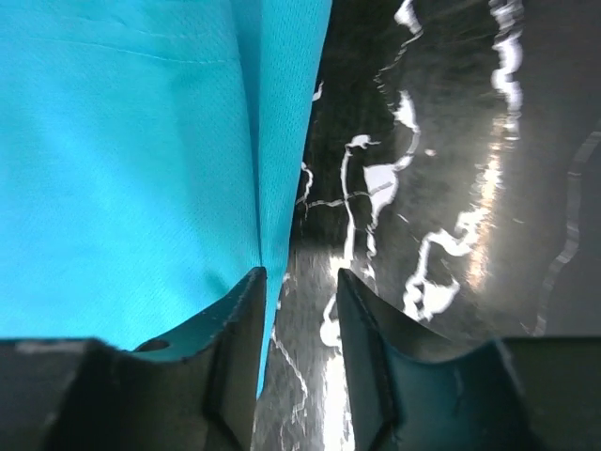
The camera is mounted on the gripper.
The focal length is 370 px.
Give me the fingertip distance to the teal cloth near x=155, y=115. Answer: Approx. 0.084 m
